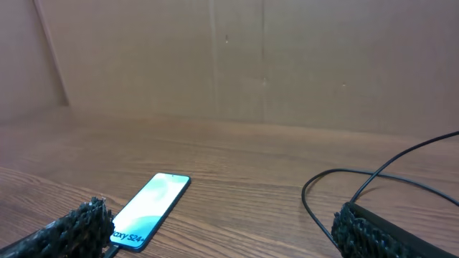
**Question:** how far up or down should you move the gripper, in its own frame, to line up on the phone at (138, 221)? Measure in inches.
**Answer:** 7.7 inches down.

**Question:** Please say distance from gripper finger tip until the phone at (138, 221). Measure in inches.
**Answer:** About 11.6 inches.

